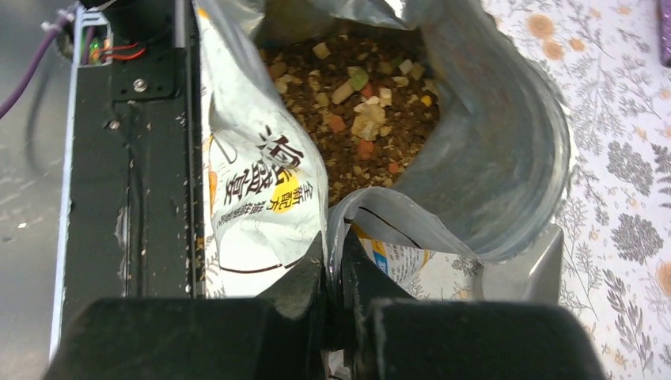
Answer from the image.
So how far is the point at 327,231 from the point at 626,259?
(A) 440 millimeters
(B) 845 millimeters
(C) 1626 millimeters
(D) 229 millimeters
(A) 440 millimeters
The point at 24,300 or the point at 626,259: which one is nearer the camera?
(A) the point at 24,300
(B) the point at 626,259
(A) the point at 24,300
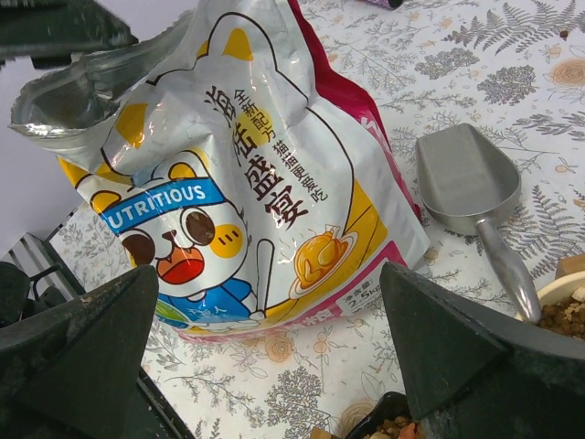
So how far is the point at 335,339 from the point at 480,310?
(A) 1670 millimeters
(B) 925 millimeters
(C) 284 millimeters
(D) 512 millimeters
(C) 284 millimeters
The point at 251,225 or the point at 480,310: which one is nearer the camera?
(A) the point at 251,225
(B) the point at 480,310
(B) the point at 480,310
